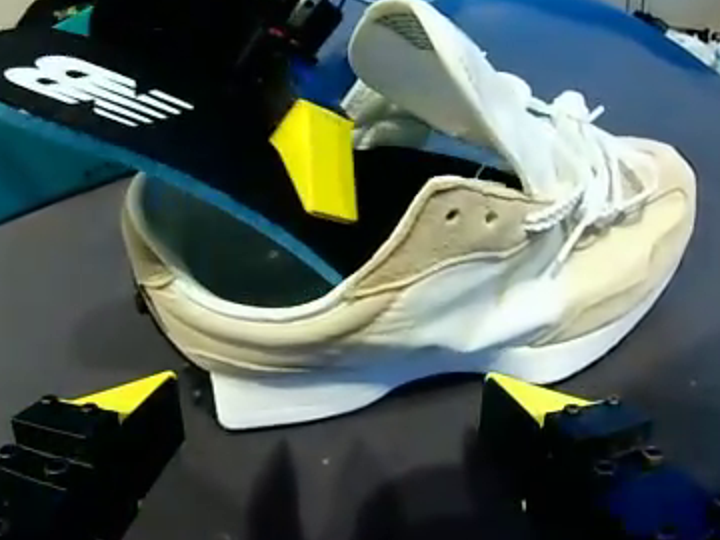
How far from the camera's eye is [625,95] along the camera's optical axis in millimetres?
313

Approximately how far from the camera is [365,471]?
17.8 cm

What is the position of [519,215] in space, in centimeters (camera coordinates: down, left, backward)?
(-1.7, -5.1, -12.9)

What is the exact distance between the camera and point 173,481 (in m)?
0.183

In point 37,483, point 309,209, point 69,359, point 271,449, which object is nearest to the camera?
point 37,483

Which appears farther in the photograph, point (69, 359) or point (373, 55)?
point (69, 359)

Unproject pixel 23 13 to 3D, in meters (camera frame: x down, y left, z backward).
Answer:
(-1.370, 1.871, -1.450)

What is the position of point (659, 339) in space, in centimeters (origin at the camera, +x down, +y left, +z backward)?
(4.2, -15.9, -18.3)

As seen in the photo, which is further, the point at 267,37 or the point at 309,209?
the point at 267,37

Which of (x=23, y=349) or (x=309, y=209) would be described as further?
(x=23, y=349)

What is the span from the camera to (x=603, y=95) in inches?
12.52

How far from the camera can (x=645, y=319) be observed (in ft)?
0.631

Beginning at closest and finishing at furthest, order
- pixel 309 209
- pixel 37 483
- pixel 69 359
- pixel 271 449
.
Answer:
pixel 37 483 → pixel 309 209 → pixel 271 449 → pixel 69 359

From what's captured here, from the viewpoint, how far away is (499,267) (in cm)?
13.7

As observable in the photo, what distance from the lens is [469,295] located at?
140 millimetres

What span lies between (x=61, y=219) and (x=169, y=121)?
1.120 ft

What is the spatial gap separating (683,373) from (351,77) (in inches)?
15.33

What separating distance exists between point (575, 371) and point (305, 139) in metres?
0.151

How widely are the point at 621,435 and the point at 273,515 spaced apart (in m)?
0.156

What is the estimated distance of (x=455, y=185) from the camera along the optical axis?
118 millimetres

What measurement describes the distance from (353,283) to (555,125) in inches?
4.05

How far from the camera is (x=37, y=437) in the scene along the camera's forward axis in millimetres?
61

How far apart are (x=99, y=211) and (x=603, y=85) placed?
497mm
